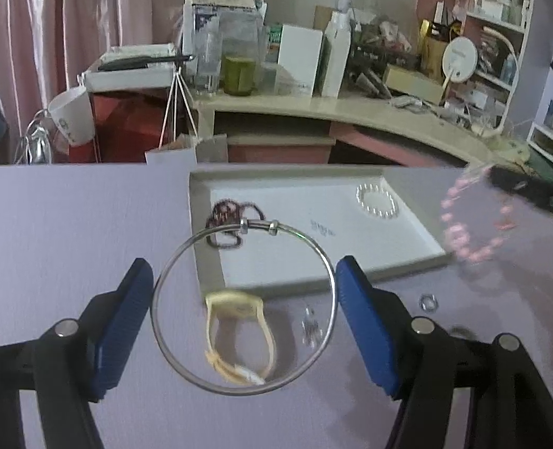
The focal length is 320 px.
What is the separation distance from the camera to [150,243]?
1.090 feet

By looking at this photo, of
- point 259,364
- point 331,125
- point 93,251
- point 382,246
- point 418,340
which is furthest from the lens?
point 331,125

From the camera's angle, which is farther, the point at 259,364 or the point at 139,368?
the point at 259,364

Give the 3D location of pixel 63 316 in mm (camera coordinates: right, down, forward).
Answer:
(-189, 91, 240)

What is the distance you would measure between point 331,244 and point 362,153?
1.948 feet

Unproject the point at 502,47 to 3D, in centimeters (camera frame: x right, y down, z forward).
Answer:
(81.6, -57.1, 79.6)

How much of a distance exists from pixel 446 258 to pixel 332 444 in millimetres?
253

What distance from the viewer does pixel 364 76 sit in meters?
0.937

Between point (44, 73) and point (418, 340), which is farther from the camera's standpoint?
point (44, 73)

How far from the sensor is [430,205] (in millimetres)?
473

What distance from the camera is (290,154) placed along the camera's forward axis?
33.84 inches

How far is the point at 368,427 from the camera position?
214mm

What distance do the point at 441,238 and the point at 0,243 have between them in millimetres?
545

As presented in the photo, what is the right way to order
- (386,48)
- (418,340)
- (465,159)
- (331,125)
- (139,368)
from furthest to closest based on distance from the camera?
(386,48)
(331,125)
(465,159)
(139,368)
(418,340)

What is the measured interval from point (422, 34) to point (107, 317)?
1.370 meters

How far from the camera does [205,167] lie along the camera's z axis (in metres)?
0.465

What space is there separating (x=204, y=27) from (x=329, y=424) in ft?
2.542

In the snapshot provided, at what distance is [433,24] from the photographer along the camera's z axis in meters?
0.986

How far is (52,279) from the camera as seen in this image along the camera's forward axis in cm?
26.5

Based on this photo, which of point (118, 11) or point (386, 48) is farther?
point (386, 48)

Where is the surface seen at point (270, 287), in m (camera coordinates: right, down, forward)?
(-0.005, 0.057, 0.285)

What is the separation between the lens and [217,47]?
661 millimetres

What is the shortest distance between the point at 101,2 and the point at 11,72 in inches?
15.14
